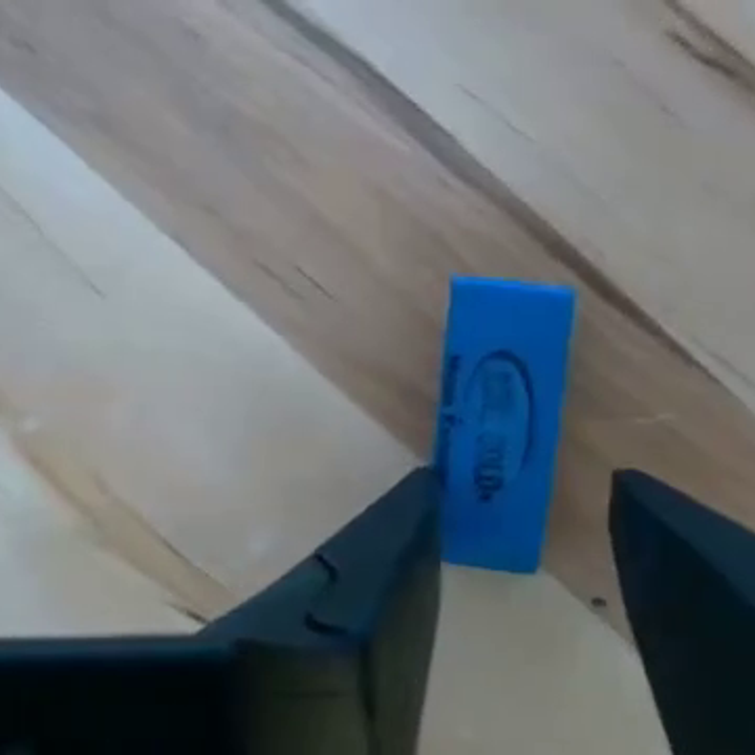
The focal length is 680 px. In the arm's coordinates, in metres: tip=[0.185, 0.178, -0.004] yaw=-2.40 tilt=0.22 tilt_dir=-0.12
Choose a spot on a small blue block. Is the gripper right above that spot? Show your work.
Small blue block: pixel (510, 317)
Spot straight below the gripper: (537, 494)
Gap right in the picture: about -0.005 m
Gap up in the picture: about 0.027 m
Picture right, in the arm's axes = (cos(yaw), sin(yaw)) = (cos(-2.40), sin(-2.40)) = (-0.737, -0.675)
Picture up, in the arm's axes = (-sin(yaw), cos(yaw)) = (0.675, -0.737)
Move = gap right * picture right + gap up * picture up = -0.005 * (-0.737, -0.675) + 0.027 * (0.675, -0.737) = (0.022, -0.017) m
New position = tip + move = (0.185, 0.178) + (0.022, -0.017) = (0.207, 0.161) m
Distance to move = sqrt(0.022^2 + (-0.017)^2) = 0.028 m
Lined up (within 0.02 m)? 0.028 >= 0.02, so no
